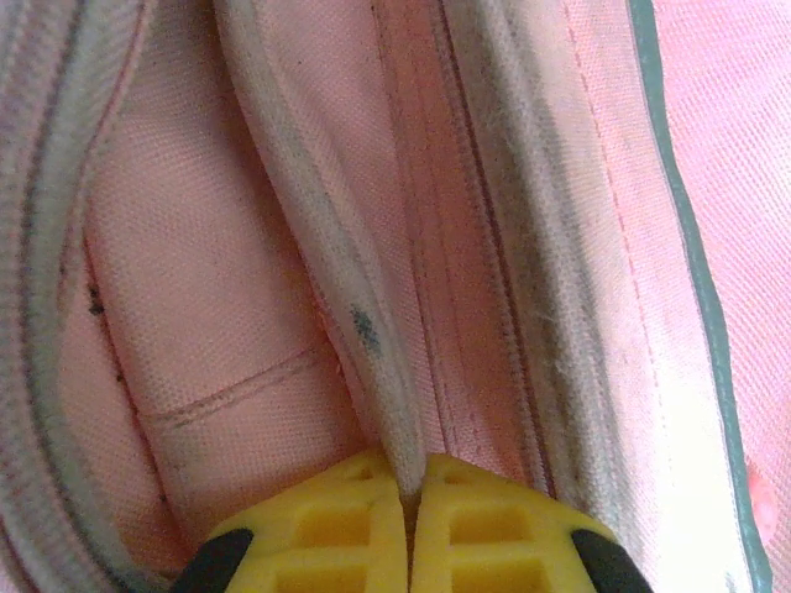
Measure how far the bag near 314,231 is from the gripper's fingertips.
about 0.052 metres
